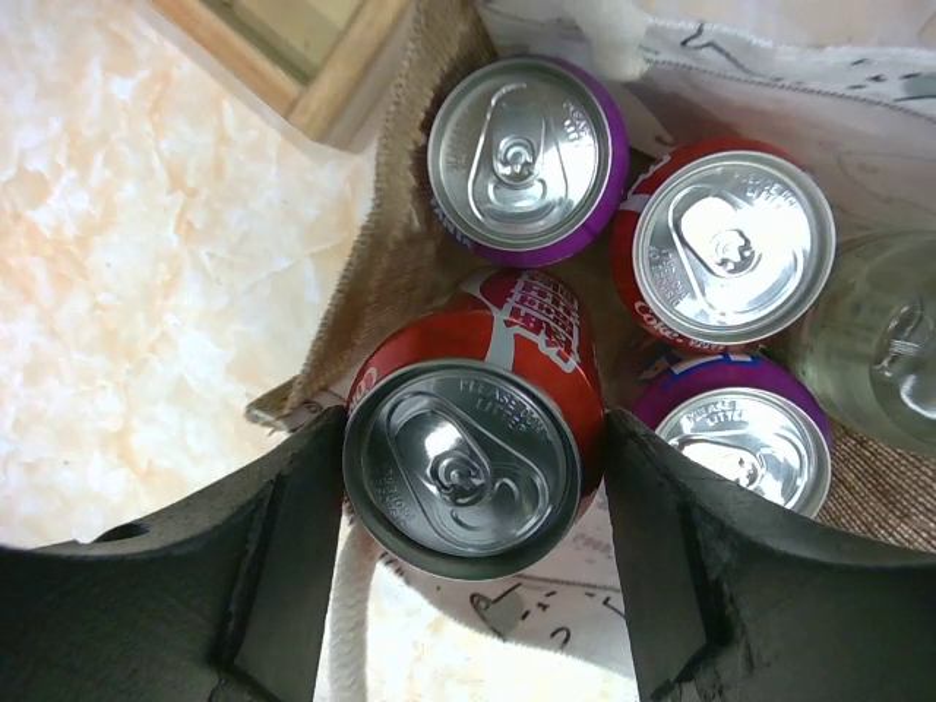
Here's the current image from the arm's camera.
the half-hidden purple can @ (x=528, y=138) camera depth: 0.165 m.
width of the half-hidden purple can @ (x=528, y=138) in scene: 0.059 m.
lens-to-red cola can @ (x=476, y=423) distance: 0.120 m.
